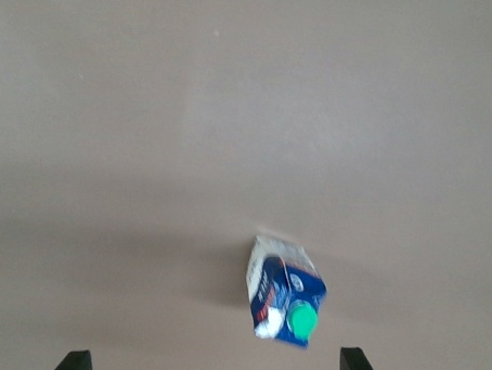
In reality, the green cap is 1.3 in wide.
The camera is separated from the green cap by 17.9 in.
